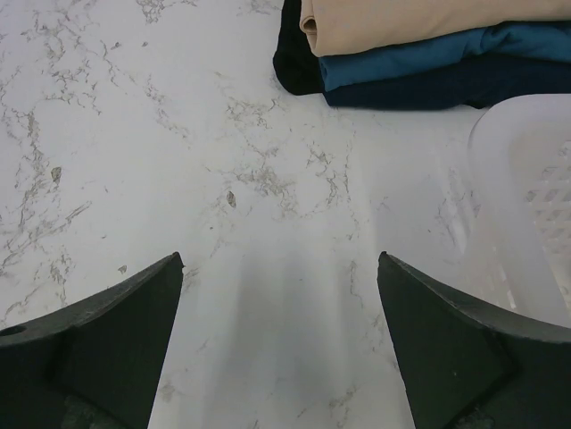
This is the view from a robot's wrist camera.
[request] Distance of point [252, 24] from the lens in m? Return JSON.
[reply] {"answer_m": 0.337}
[request] How do point [302, 373] and point [177, 122] compare, which is closer to the camera? Return JSON.
[reply] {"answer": "point [302, 373]"}
[request] How distant is point [302, 373] from point [252, 24] in m? Return JSON.
[reply] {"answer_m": 0.312}
[request] What distance is point [521, 367] from the camera at in m? Return JSON.
[reply] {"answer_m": 0.061}
[request] In this picture, how far from the camera is point [140, 141] in m? Return JSON.
[reply] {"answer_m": 0.261}
[request] From this vantage point, how far off is point [493, 22] in m? Return JSON.
[reply] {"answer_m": 0.239}
[request] Find the real distance, not the image one, between point [521, 367] and point [493, 22]. Answer in m. Return JSON.
[reply] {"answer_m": 0.261}
[request] Estimate how far point [140, 141] lies from point [461, 191] in the physical scene. Answer in m. Return JSON.
[reply] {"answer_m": 0.236}
